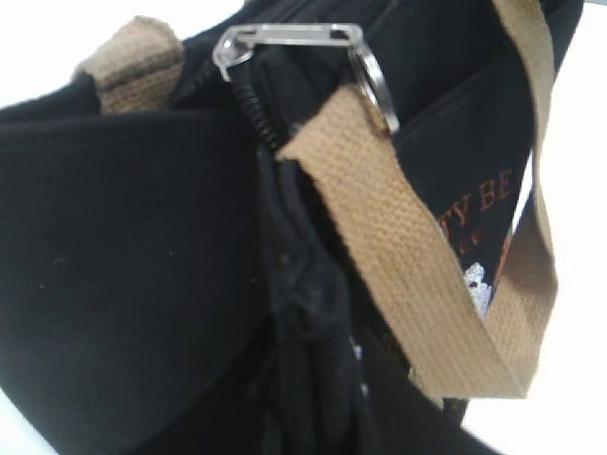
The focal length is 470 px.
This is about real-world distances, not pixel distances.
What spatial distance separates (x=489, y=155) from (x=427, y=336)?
0.085 m

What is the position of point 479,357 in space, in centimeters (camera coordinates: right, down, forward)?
(5.2, 4.3, 13.9)

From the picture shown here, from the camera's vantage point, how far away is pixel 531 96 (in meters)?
0.184

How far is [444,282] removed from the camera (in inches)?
4.81

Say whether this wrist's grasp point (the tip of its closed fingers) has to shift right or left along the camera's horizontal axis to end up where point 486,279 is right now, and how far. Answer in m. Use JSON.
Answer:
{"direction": "right", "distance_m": 0.075}

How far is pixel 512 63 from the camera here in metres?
0.173

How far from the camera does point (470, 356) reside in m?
0.138

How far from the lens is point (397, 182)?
10.5cm

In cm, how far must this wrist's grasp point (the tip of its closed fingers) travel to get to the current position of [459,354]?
4.6

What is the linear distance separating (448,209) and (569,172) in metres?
0.228

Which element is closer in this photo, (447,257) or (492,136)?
(447,257)

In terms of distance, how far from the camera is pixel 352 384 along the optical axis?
0.080 m

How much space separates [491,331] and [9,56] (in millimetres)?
499

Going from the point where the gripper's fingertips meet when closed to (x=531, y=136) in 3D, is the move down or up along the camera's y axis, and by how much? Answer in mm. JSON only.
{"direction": "up", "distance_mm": 66}

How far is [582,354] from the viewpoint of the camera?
0.846 feet

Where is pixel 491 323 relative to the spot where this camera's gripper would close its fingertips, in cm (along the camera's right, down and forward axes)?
(8.1, 1.4, 8.8)

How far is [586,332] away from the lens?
26.6cm

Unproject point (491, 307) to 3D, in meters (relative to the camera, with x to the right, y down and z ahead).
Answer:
(0.085, 0.043, 0.211)

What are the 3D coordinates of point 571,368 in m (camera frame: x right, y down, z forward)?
(0.144, 0.084, 0.253)

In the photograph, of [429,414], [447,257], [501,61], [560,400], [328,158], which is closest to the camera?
[429,414]

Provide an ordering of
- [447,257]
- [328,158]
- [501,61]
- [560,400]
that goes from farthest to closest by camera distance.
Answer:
[560,400], [501,61], [447,257], [328,158]

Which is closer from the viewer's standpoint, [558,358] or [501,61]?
[501,61]

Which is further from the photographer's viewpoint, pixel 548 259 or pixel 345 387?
pixel 548 259

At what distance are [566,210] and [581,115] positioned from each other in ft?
0.366

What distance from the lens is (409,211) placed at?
10.9 centimetres

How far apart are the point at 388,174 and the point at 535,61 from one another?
4.39 inches

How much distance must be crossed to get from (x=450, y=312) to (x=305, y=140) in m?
0.069
